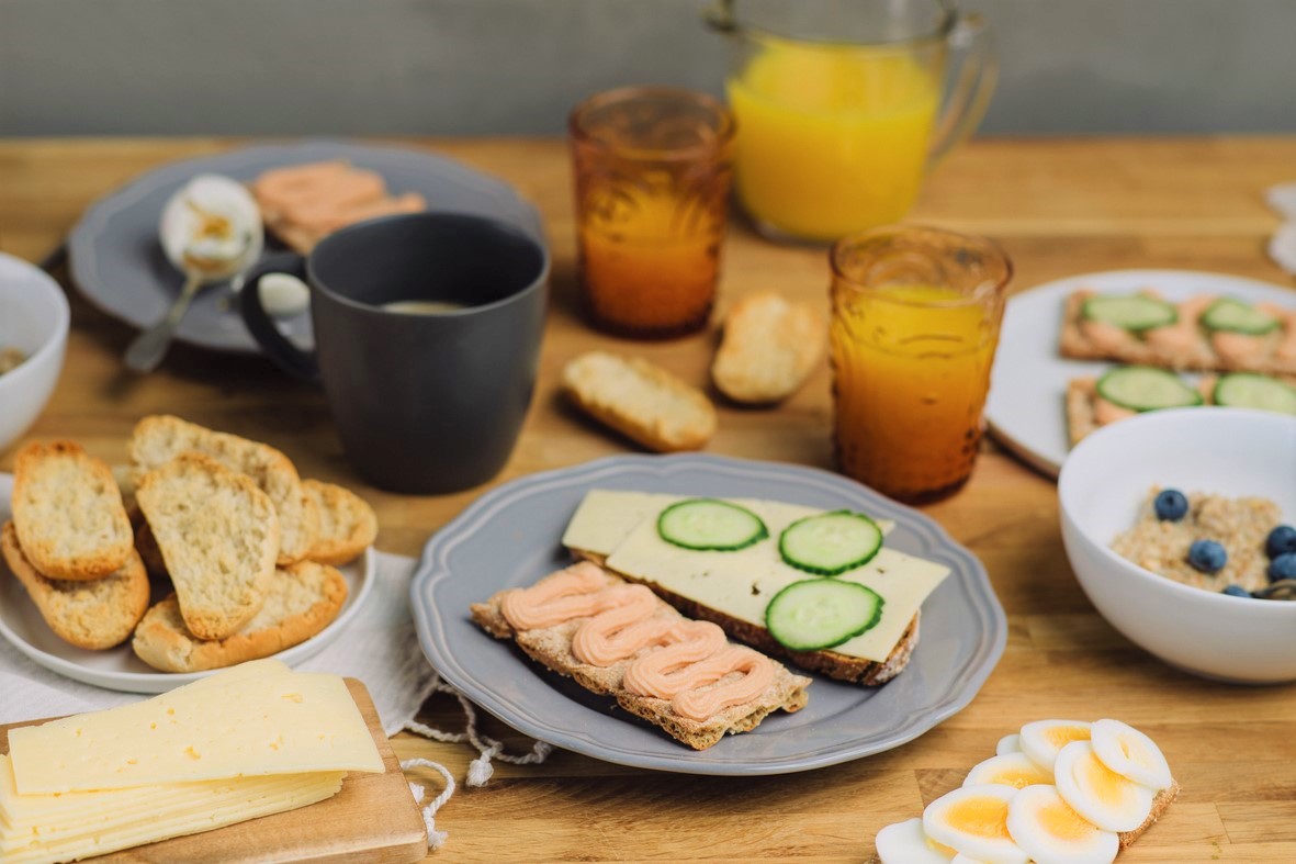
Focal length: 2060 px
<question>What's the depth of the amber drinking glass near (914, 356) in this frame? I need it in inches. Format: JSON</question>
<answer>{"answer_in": 32.9}</answer>
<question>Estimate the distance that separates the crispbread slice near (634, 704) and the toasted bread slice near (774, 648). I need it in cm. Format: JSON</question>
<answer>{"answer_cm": 6.7}</answer>
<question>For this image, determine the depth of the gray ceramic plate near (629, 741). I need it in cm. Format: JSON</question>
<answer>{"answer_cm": 70.4}</answer>
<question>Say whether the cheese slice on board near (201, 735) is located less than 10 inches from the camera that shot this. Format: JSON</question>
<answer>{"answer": false}</answer>
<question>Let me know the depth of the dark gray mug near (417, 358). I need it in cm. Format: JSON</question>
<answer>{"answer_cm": 80.8}</answer>
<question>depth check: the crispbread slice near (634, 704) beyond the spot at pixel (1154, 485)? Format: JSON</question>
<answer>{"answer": false}</answer>
